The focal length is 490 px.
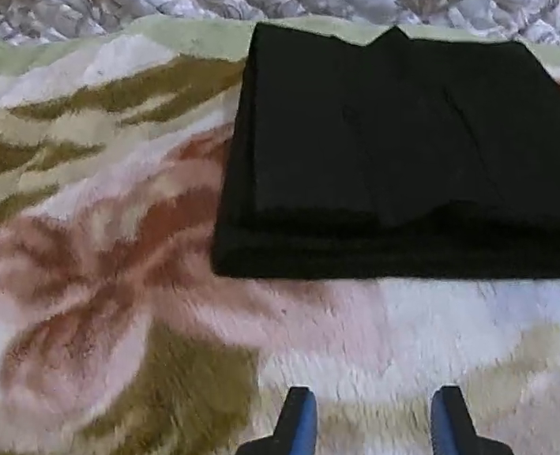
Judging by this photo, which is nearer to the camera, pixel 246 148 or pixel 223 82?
pixel 246 148

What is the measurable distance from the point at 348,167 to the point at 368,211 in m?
0.029

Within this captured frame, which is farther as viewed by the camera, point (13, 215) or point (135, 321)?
point (13, 215)

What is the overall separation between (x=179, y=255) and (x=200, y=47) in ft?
0.713

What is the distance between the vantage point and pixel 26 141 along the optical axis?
0.869 ft

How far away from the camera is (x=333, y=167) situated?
0.695 feet

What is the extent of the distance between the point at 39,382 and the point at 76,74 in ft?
0.693

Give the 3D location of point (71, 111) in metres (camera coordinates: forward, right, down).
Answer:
(0.288, -0.137, -0.075)

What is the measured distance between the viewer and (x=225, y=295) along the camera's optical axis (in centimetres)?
19.4

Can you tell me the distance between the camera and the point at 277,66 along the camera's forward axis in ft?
0.899

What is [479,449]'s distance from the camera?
0.090 m

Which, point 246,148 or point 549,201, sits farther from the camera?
point 246,148

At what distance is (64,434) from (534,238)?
20.7 cm

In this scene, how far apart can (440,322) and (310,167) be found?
0.283 feet

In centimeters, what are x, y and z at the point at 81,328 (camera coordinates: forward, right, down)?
(19.8, -8.9, 4.2)

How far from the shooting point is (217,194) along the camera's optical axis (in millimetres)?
236

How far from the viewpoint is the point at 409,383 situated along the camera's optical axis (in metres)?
0.162

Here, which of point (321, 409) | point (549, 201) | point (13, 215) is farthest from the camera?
point (13, 215)

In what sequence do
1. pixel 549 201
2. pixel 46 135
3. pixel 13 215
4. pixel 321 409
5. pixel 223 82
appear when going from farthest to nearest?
pixel 223 82, pixel 46 135, pixel 13 215, pixel 549 201, pixel 321 409

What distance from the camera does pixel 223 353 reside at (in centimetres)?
17.5

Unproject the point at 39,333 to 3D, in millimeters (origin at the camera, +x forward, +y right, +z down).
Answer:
(197, -111, 44)

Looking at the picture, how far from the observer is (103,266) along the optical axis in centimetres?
22.4

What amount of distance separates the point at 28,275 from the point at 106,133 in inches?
4.33
